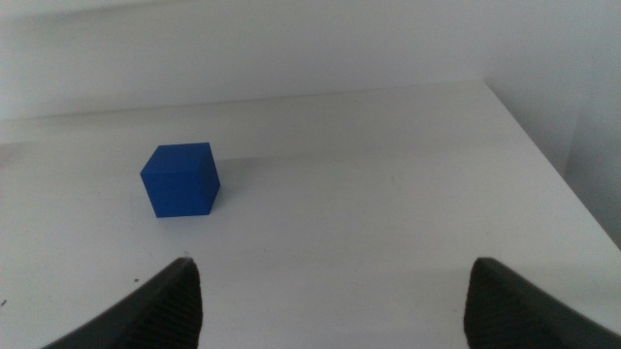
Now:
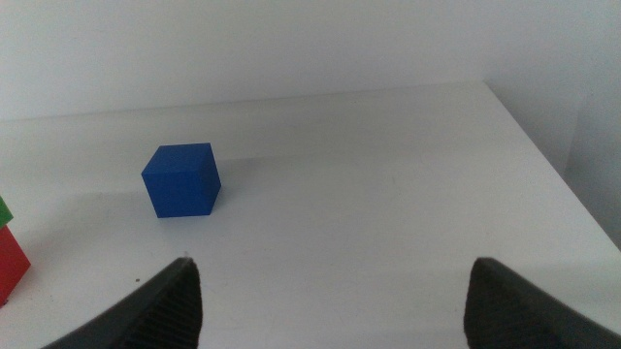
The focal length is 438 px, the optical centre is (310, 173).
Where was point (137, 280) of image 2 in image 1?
[136, 280]
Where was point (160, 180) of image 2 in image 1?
[159, 180]
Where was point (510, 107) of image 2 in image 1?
[510, 106]
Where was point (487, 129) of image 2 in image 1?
[487, 128]
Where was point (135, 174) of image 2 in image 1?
[134, 173]
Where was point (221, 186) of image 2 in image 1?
[220, 186]
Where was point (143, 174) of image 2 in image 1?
[141, 173]
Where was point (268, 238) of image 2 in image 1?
[267, 238]
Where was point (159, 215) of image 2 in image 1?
[158, 215]
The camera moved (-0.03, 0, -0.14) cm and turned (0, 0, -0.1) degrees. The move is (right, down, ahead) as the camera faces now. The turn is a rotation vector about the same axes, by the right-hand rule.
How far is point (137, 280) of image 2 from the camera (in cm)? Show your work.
Same point in image 1: (136, 280)
Lens distortion: small
With the camera's turn undone = (136, 280) rotated by (0, 0, 0.1) degrees = (136, 280)
Parallax in x = 136 − 137 = -1 px, too small to triangulate
Depth ≈ 35.0 cm
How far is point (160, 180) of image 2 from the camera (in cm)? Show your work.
Same point in image 1: (159, 180)
Lens distortion: small
With the camera's turn undone = (159, 180) rotated by (0, 0, 0.1) degrees = (159, 180)
Parallax in x = 159 − 160 = -1 px, too small to triangulate
Depth ≈ 39.4 cm
